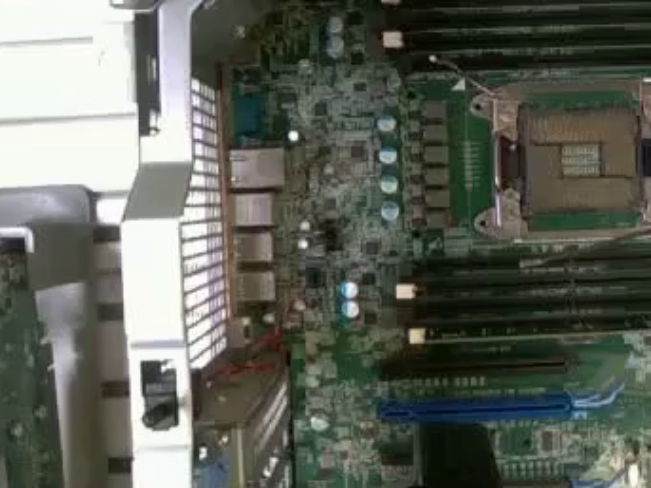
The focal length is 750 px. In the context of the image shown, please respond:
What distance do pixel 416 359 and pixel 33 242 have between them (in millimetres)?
183

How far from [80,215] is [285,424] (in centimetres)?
14.7

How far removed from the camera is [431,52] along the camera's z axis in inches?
13.58

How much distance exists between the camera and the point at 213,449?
0.830 feet

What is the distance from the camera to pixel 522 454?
0.354 metres

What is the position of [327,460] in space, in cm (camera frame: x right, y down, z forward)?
(0.2, 10.4, 36.4)

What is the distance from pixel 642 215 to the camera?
0.339m

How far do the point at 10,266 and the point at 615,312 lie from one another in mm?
275

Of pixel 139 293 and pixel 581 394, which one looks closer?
pixel 139 293

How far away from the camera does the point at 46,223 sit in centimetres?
36.8

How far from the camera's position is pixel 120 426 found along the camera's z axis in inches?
15.54

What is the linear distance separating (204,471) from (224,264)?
0.103 m

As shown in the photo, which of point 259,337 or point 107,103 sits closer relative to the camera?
point 259,337

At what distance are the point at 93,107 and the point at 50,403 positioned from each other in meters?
0.147

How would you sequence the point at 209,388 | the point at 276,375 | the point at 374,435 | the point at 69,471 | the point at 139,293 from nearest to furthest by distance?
the point at 139,293
the point at 209,388
the point at 276,375
the point at 374,435
the point at 69,471

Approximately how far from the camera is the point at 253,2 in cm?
27.5

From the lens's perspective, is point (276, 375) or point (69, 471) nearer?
point (276, 375)

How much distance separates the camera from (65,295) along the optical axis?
1.279 feet

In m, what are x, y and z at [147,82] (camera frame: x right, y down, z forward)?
(-0.052, -0.048, 0.225)

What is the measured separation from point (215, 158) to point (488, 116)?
12.8 centimetres

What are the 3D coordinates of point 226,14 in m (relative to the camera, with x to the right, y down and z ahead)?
(-0.033, -0.079, 0.257)

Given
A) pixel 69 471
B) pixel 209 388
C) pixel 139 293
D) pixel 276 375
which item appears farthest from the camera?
pixel 69 471

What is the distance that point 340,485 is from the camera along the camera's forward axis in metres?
0.364
